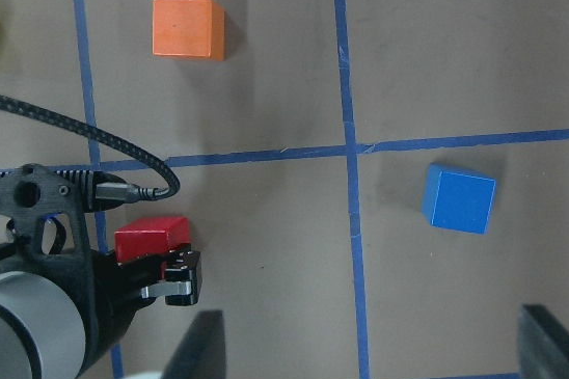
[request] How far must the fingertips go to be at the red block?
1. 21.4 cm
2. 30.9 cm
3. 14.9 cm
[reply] 2.
